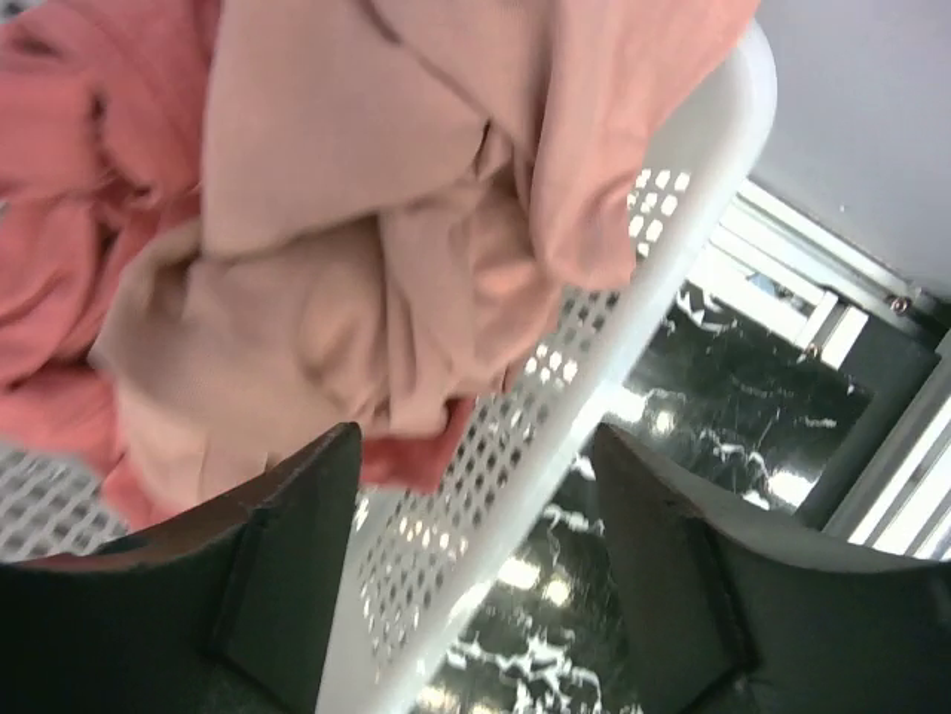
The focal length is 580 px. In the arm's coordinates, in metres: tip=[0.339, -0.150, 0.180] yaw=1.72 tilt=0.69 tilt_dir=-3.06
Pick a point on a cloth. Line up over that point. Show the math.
Cloth: pixel (421, 167)
Spot straight below the gripper: (466, 384)
Offset right in the image ≈ -0.013 m
Offset up in the image ≈ 0.072 m
Image right, in the arm's axes = (cos(yaw), sin(yaw)) = (cos(1.72), sin(1.72)) = (-0.149, 0.989)
Image up, in the arm's axes = (-sin(yaw), cos(yaw)) = (-0.989, -0.149)
Move = offset right × image right + offset up × image up = -0.013 × (-0.149, 0.989) + 0.072 × (-0.989, -0.149) = (-0.069, -0.024) m
New position = tip + move = (0.339, -0.150) + (-0.069, -0.024) = (0.270, -0.174) m
Distance to move = √((-0.069)² + (-0.024)²) = 0.073 m
Lined up already (within 0.02 m)? 0.073 ≥ 0.02, so no
